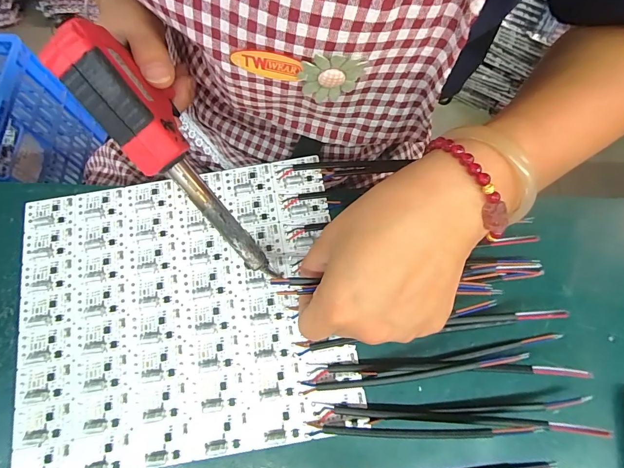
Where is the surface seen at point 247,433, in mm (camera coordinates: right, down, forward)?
(-44, 134, 233)

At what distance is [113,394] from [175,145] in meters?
0.178

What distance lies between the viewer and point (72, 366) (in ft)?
0.795

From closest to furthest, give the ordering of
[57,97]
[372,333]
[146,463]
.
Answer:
[372,333] → [146,463] → [57,97]

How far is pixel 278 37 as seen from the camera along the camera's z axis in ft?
0.570

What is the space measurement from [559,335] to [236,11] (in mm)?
290

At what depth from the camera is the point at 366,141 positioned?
26.3 centimetres

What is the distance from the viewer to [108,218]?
270 mm

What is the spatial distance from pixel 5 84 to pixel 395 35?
33.26 inches

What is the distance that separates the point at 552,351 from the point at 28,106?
98.1cm

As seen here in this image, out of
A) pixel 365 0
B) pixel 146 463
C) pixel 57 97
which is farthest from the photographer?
pixel 57 97

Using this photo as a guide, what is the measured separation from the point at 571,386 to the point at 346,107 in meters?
0.244

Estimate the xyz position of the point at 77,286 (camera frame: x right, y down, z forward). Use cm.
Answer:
(-17.8, 4.0, 25.6)

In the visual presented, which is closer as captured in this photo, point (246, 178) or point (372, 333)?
point (372, 333)

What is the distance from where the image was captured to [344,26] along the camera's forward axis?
16.4cm

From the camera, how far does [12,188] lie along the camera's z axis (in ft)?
0.909

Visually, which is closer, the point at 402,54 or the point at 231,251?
the point at 402,54

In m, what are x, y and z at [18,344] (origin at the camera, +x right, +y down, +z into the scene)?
(-0.214, 0.080, 0.245)

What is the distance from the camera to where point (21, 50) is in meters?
0.697

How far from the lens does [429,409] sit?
0.237 metres

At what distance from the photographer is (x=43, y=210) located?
0.270 metres

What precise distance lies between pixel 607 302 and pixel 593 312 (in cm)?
1.3

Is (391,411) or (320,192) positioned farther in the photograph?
(320,192)
